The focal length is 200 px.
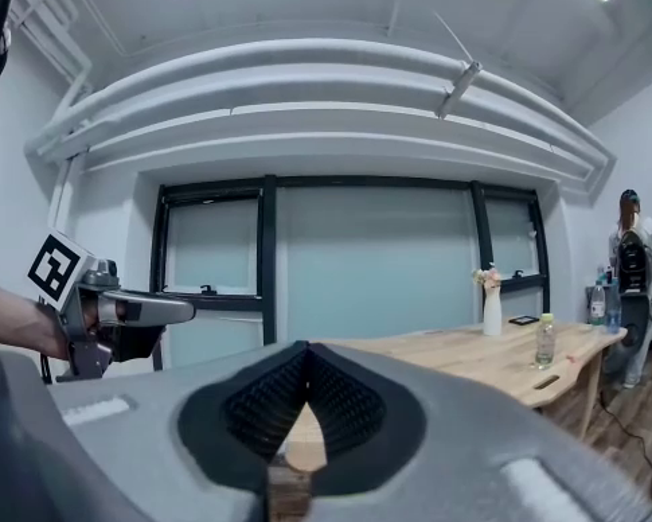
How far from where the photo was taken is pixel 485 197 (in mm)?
1605

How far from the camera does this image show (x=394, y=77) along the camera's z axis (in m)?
0.844

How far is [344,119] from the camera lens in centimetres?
111.0

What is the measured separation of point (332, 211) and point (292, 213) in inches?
11.89

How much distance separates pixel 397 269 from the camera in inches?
59.58

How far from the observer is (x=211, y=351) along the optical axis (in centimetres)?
132.3

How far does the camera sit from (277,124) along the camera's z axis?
110.2cm

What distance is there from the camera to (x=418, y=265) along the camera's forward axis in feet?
5.032

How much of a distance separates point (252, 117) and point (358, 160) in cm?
73.2

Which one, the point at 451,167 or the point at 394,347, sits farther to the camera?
the point at 451,167

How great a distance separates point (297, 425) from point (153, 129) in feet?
5.649

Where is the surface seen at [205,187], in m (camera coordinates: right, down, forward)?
(-0.928, -0.562, 1.343)

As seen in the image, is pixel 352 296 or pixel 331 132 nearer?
pixel 331 132

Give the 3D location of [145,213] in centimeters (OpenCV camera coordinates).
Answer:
(-133.4, -34.0, 115.2)

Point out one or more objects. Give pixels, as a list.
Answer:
- vase (491, 304)
- bottle (545, 343)

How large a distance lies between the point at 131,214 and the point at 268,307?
45.81 inches

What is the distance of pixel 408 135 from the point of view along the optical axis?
1220 mm
